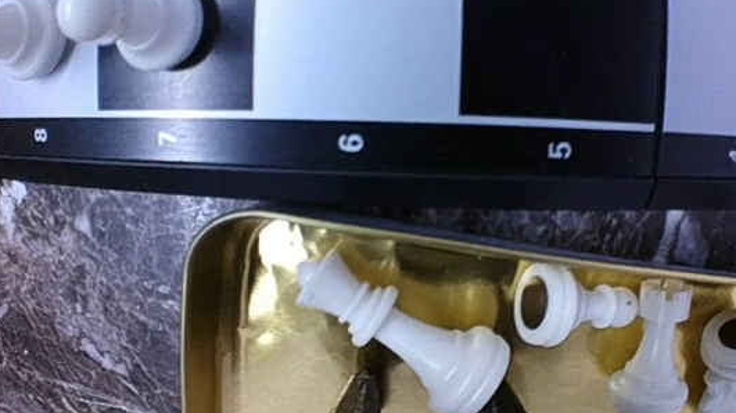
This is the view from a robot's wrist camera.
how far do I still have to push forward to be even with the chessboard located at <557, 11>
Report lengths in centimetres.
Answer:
0.8 centimetres
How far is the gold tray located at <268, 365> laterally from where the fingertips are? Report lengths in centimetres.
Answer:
left by 3.5 centimetres
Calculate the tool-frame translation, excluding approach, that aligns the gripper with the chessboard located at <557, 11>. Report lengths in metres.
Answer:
right by 0.020 metres, up by 0.077 metres
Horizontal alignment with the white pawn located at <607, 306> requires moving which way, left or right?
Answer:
right
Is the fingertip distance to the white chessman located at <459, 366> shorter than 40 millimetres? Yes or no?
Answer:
yes
